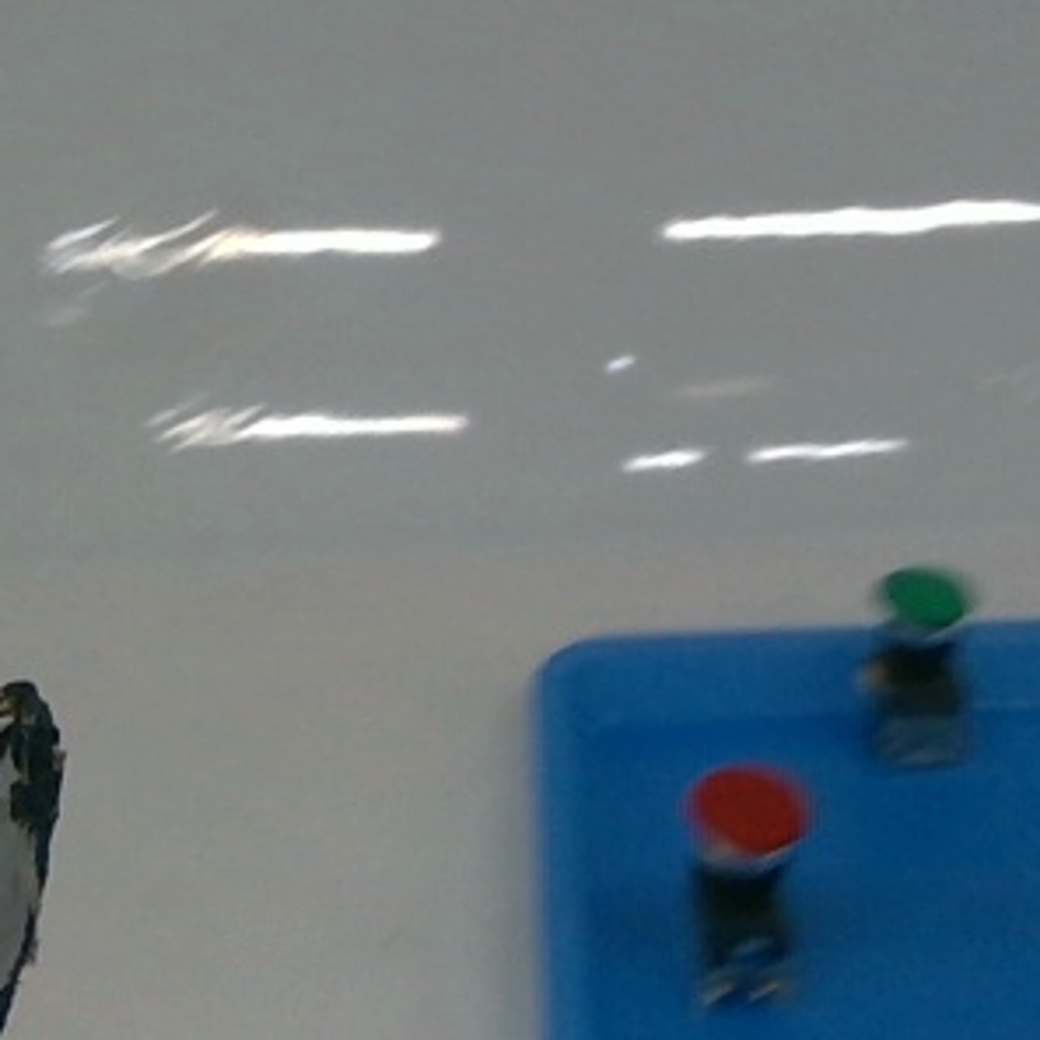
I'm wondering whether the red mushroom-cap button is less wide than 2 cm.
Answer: no
